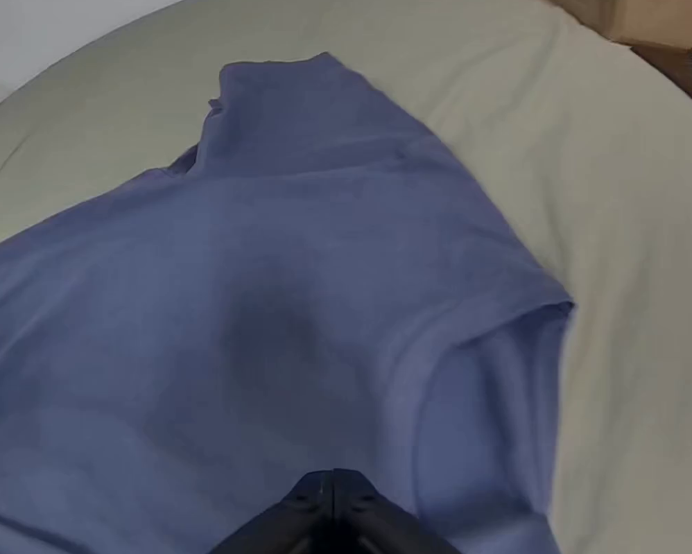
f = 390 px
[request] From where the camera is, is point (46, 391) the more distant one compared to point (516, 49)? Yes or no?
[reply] no
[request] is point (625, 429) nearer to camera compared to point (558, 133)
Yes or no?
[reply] yes
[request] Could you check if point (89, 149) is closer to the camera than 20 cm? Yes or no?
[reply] no
